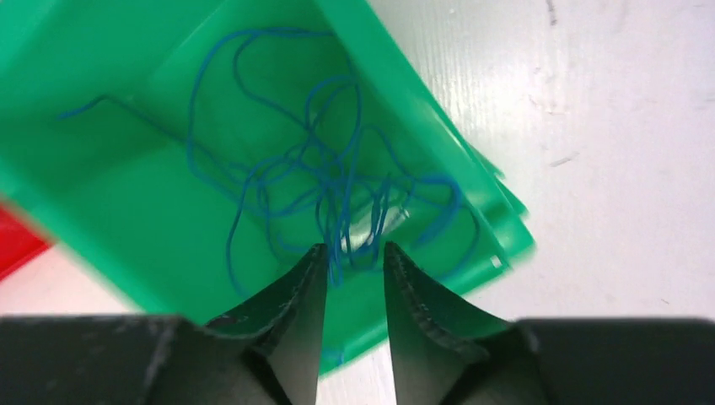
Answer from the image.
### Range to the green bin at <127, 212> in meters? Format: JSON
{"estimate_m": 0.132}

### i need the depth for the point at <454, 187>
Use meters. Format: JSON
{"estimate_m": 0.107}

### Order the point at <448, 83> and the point at <1, 294> by distance to the camera: which is closest? Format: JSON
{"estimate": "point at <448, 83>"}

### For this image, determine the depth of the point at <113, 371>. Use meters. Format: JSON
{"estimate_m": 0.030}

### Tell me the distance from the viewpoint to the point at <416, 272>. Use meters. Format: JSON
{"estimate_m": 0.107}

